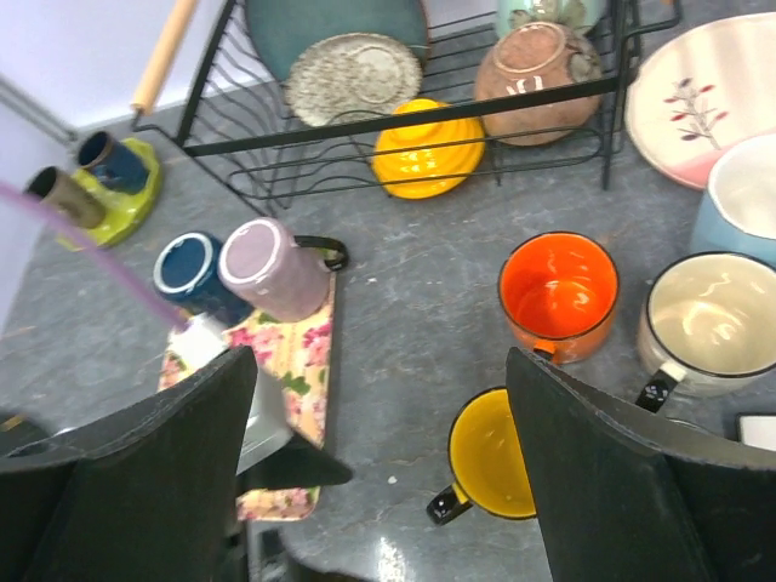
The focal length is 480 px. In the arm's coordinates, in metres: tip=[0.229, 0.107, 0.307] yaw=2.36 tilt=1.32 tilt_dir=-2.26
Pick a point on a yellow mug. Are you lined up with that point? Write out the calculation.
Yellow mug: at (483, 445)
Where the gripper would land if it went straight down: (504, 451)
Offset right in the image ≈ -0.013 m
Offset up in the image ≈ 0.002 m
Image right, in the arm's axes = (cos(yaw), sin(yaw)) = (cos(2.36), sin(2.36)) = (-0.710, 0.704)
Image up, in the arm's axes = (-sin(yaw), cos(yaw)) = (-0.704, -0.710)
Move = offset right × image right + offset up × image up = -0.013 × (-0.710, 0.704) + 0.002 × (-0.704, -0.710) = (0.008, -0.011) m
Target = tip + move = (0.229, 0.107) + (0.008, -0.011) = (0.237, 0.096) m
Distance to move = √(0.008² + (-0.011)²) = 0.014 m
Lined up (within 0.02 m)? 0.014 < 0.02, so yes
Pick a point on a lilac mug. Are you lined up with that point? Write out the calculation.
Lilac mug: at (270, 267)
Where the gripper would land if it went straight down: (504, 451)
Offset right in the image ≈ -0.187 m
Offset up in the image ≈ 0.167 m
Image right, in the arm's axes = (cos(yaw), sin(yaw)) = (cos(2.36), sin(2.36)) = (-0.710, 0.704)
Image up, in the arm's axes = (-sin(yaw), cos(yaw)) = (-0.704, -0.710)
Move = offset right × image right + offset up × image up = -0.187 × (-0.710, 0.704) + 0.167 × (-0.704, -0.710) = (0.015, -0.250) m
Target = tip + move = (0.229, 0.107) + (0.015, -0.250) = (0.244, -0.143) m
Distance to move = √(0.015² + (-0.250)²) = 0.250 m
Lined up (within 0.02 m)? 0.250 ≥ 0.02, so no
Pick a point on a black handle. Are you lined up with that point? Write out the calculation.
Black handle: at (337, 263)
Where the gripper would land if it went straight down: (504, 451)
Offset right in the image ≈ -0.153 m
Offset up in the image ≈ 0.199 m
Image right, in the arm's axes = (cos(yaw), sin(yaw)) = (cos(2.36), sin(2.36)) = (-0.710, 0.704)
Image up, in the arm's axes = (-sin(yaw), cos(yaw)) = (-0.704, -0.710)
Move = offset right × image right + offset up × image up = -0.153 × (-0.710, 0.704) + 0.199 × (-0.704, -0.710) = (-0.031, -0.249) m
Target = tip + move = (0.229, 0.107) + (-0.031, -0.249) = (0.198, -0.142) m
Distance to move = √((-0.031)² + (-0.249)²) = 0.251 m
Lined up (within 0.02 m)? 0.251 ≥ 0.02, so no
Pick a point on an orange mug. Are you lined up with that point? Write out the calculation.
Orange mug: at (559, 281)
Where the gripper would land if it went straight down: (504, 451)
Offset right in the image ≈ 0.063 m
Offset up in the image ≈ 0.143 m
Image right, in the arm's axes = (cos(yaw), sin(yaw)) = (cos(2.36), sin(2.36)) = (-0.710, 0.704)
Image up, in the arm's axes = (-sin(yaw), cos(yaw)) = (-0.704, -0.710)
Move = offset right × image right + offset up × image up = 0.063 × (-0.710, 0.704) + 0.143 × (-0.704, -0.710) = (-0.145, -0.057) m
Target = tip + move = (0.229, 0.107) + (-0.145, -0.057) = (0.084, 0.050) m
Distance to move = √((-0.145)² + (-0.057)²) = 0.156 m
Lined up (within 0.02 m)? 0.156 ≥ 0.02, so no
